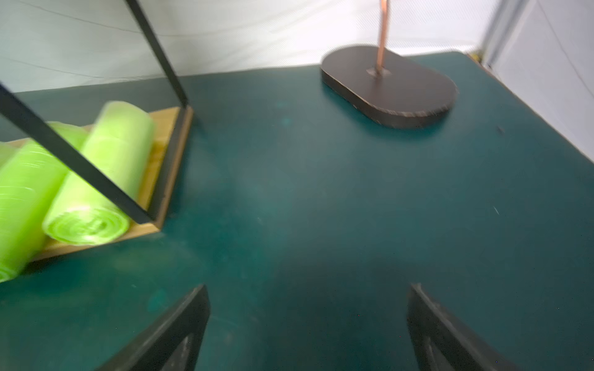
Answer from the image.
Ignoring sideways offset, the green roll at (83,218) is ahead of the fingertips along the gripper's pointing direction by 2.8 inches.
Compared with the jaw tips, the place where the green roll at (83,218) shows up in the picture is higher.
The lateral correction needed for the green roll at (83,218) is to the left.
